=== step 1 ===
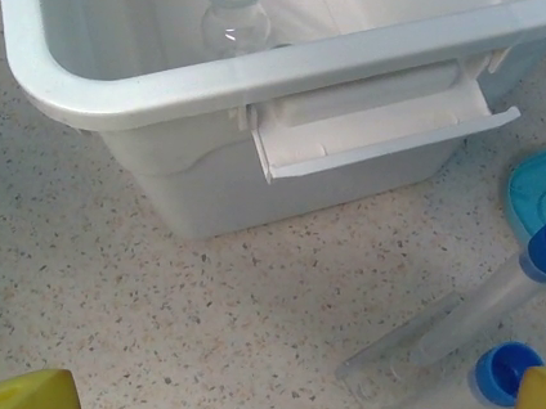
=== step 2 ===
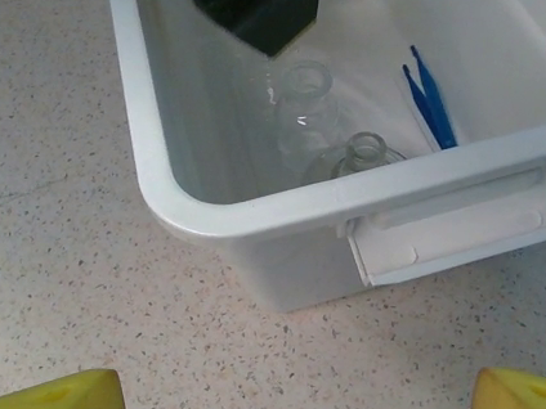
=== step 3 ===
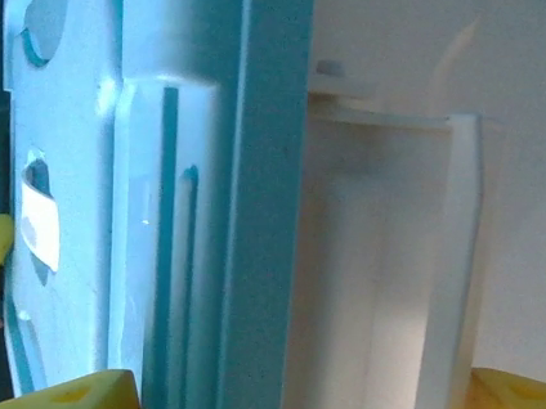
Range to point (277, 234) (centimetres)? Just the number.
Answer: 7.0
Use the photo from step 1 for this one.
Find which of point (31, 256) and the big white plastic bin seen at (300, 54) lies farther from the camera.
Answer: point (31, 256)
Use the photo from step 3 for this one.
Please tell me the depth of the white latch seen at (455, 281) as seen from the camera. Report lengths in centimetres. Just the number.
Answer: 8.0
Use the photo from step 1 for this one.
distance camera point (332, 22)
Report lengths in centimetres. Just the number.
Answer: 40.0
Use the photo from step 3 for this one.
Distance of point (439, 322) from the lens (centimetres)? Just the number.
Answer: 8.2
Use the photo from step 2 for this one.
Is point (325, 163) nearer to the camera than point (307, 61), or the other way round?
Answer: point (325, 163)
